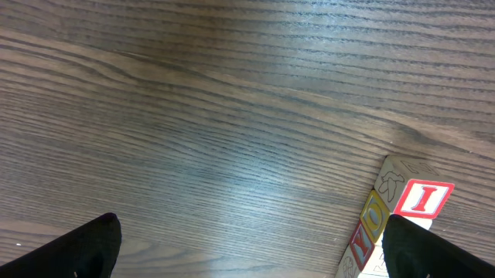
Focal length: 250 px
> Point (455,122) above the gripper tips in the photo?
Yes.
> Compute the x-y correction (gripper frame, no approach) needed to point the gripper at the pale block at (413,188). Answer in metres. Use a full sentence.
The alignment correction needed for the pale block at (413,188) in the end effector's frame is 0.104 m to the right and 0.025 m down.
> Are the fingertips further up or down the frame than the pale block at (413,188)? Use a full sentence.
The fingertips are further down in the frame.
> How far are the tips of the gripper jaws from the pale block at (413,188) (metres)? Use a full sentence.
The pale block at (413,188) sits 0.121 m from the gripper's fingertips.
